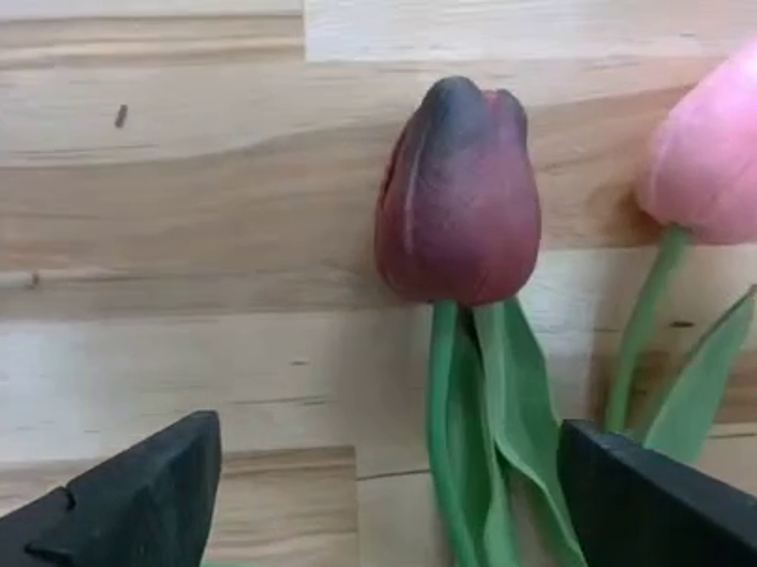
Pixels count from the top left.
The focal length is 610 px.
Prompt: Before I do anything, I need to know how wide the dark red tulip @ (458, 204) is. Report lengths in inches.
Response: Looks like 1.2in.

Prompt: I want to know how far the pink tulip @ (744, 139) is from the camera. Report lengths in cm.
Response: Somewhere near 11.7cm.

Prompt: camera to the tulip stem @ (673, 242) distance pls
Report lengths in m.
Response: 0.138m, roughly.

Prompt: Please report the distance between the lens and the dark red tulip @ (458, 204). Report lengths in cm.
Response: Close to 11.4cm.

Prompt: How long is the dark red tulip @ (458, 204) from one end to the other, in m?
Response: It measures roughly 0.043m.

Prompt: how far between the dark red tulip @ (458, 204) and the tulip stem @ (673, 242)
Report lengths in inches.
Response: Just about 2.4in.

